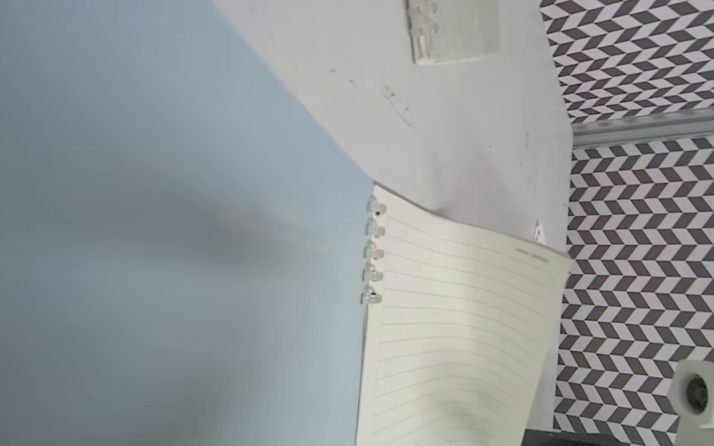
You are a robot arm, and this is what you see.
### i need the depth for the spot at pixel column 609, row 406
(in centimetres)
79.9

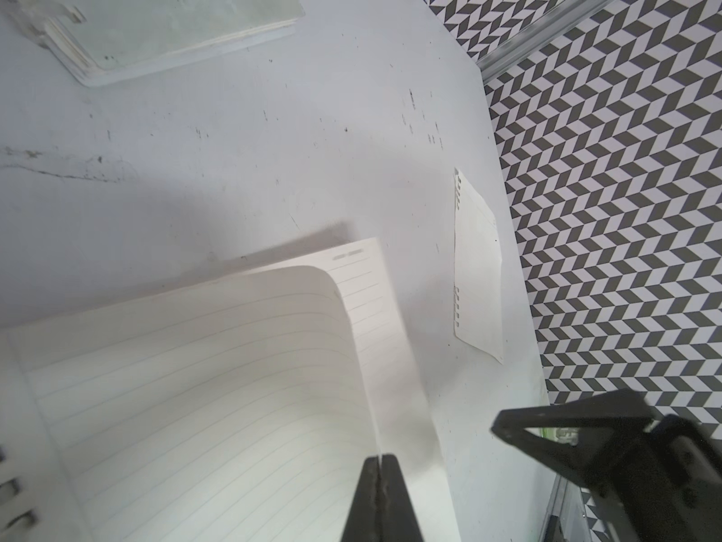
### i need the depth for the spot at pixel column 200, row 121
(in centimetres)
15.0

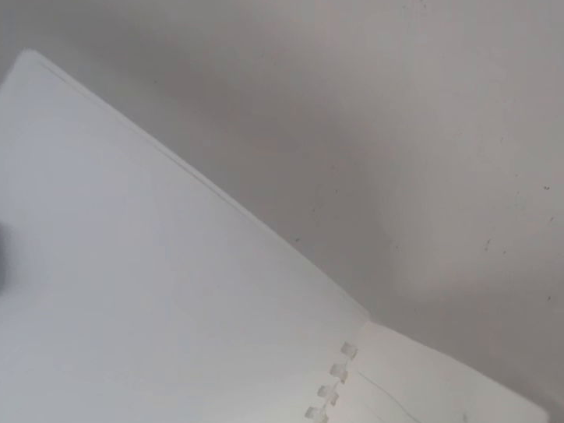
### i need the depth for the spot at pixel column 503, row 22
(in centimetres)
26.9

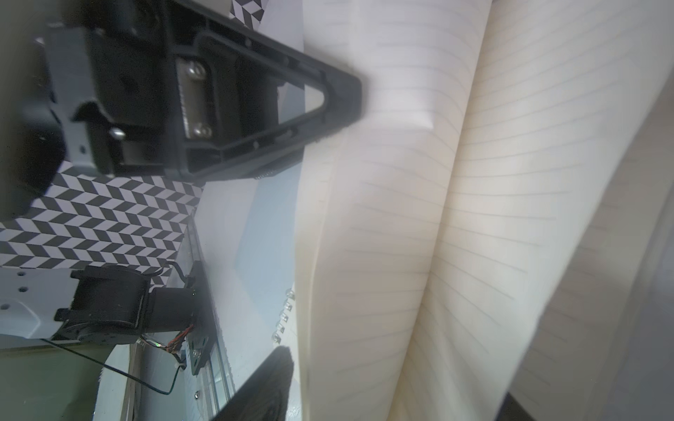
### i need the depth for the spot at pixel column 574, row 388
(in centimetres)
8.6

